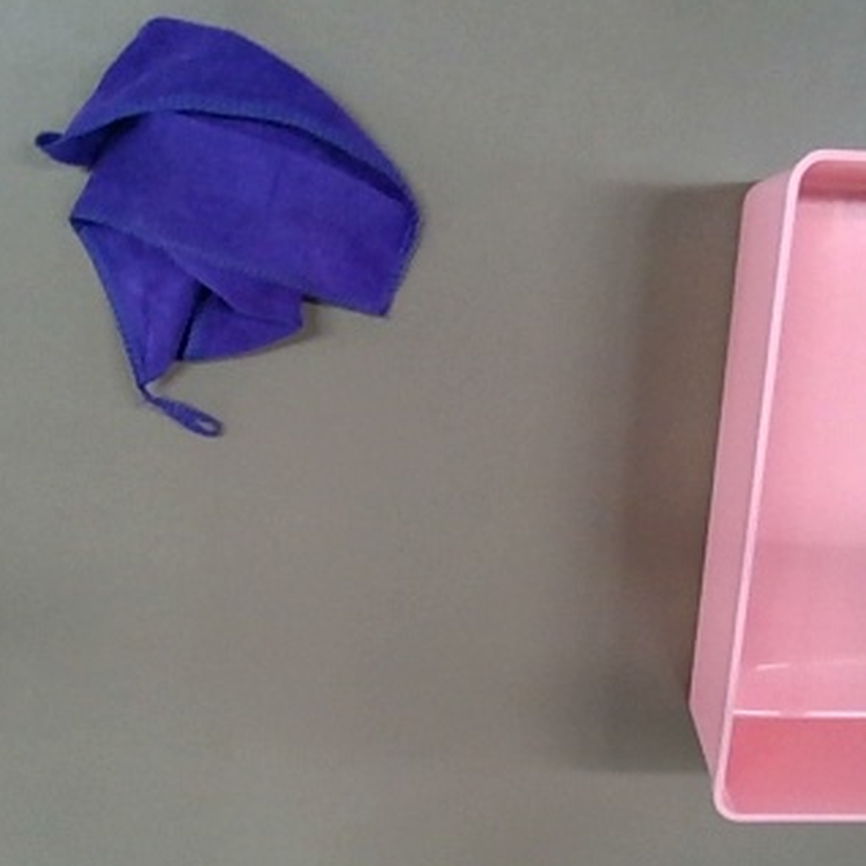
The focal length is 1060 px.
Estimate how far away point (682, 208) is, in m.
0.541
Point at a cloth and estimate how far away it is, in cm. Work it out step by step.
Position in the image: (241, 200)
Edge pixels: (102, 284), (344, 113)
Span in pixels = sqrt((344 - 102)**2 + (284 - 113)**2) = 296 px
Actual span ~ 15.0 cm
Distance from the camera = focal length * actual span / span in pixels = 1060 * 15.0 / 296 = 53.7 cm
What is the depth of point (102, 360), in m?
0.554
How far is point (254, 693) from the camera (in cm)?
62.0
